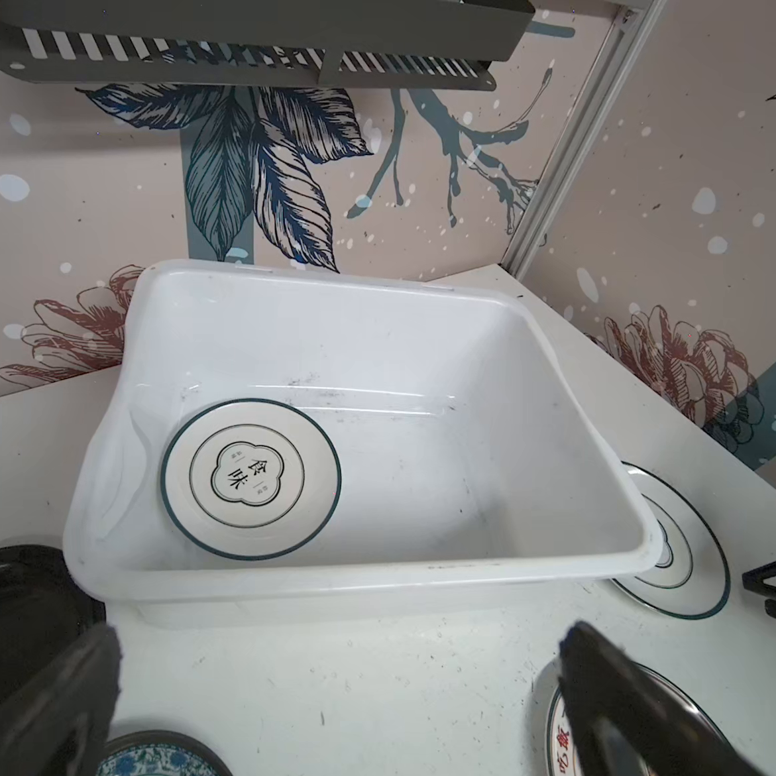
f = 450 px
Sliding the black-rimmed white plate seen at (683,586) straight sideways out of the frame, which way is the shorter trip, right or left?
Right

Hooking the cream round plate seen at (250,470) and towing it rightward across the picture would take it which way, toward the centre or away from the centre?
Toward the centre

